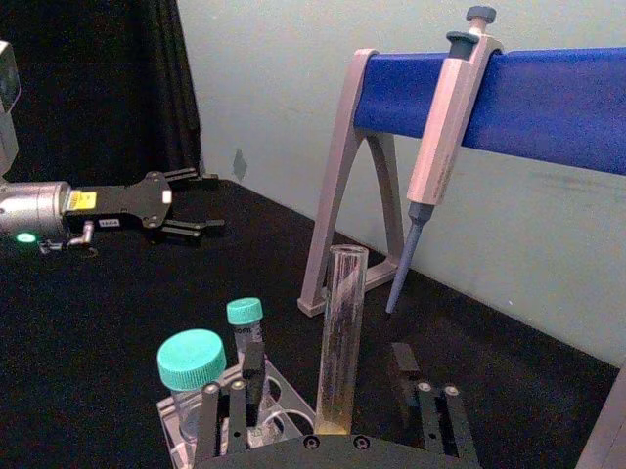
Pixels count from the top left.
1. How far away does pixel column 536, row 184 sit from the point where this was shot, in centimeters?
37.0 centimeters.
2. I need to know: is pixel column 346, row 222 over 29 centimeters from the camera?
Yes.
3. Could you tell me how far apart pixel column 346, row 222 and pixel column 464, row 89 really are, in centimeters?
37.1 centimeters.
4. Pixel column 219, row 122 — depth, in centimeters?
88.3 centimeters.
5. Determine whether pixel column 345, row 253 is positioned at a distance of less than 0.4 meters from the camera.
Yes.
